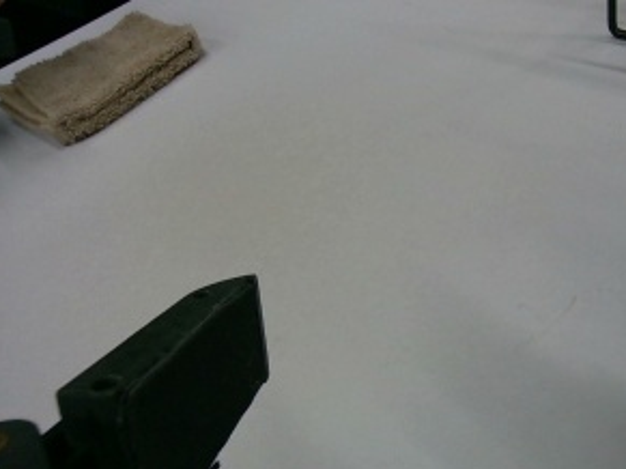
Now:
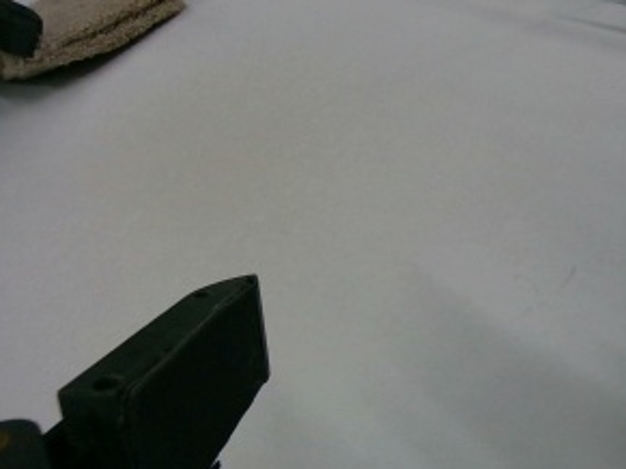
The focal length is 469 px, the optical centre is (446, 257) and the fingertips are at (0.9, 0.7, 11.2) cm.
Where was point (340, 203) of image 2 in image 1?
[352, 237]
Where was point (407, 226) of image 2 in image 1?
[415, 259]
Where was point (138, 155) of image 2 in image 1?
[161, 194]
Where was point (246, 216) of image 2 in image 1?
[262, 250]
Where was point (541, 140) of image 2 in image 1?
[542, 174]
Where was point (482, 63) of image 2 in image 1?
[486, 101]
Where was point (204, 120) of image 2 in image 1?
[222, 159]
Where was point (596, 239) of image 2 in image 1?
[596, 269]
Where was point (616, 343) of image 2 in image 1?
[616, 367]
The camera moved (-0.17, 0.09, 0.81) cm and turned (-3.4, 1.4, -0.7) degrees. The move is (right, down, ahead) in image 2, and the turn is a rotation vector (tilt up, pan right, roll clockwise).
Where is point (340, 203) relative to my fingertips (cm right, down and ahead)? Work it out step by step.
Same point in image 1: (352, 237)
Lens distortion: small
With the camera's turn undone = (352, 237) rotated by (3.4, -1.4, 0.7) degrees = (340, 208)
Parallax in y = 208 - 203 = 5 px, too small to triangulate
Depth by eye ≈ 18.9 cm
Right of the camera = (x - centre x) × depth / focal length = (340 - 446) × 18.9 / 469 = -4.3 cm
Down from the camera = (y - centre y) × depth / focal length = (203 - 257) × 18.9 / 469 = -2.2 cm
From the fingertips = (right, down, depth) - fingertips = (-4.3, -2.2, 18.9) - (0.9, 0.7, 11.2) = (-5.2, -2.9, 7.7) cm
Between the fingers? no
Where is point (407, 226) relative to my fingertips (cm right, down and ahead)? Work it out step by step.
Same point in image 1: (415, 259)
Lens distortion: small
With the camera's turn undone = (415, 259) rotated by (3.4, -1.4, 0.7) degrees = (404, 231)
Parallax in y = 231 - 226 = 5 px, too small to triangulate
Depth by eye ≈ 17.3 cm
Right of the camera = (x - centre x) × depth / focal length = (407 - 446) × 17.3 / 469 = -1.4 cm
Down from the camera = (y - centre y) × depth / focal length = (226 - 257) × 17.3 / 469 = -1.1 cm
From the fingertips = (right, down, depth) - fingertips = (-1.4, -1.1, 17.3) - (0.9, 0.7, 11.2) = (-2.3, -1.8, 6.1) cm
Between the fingers? no
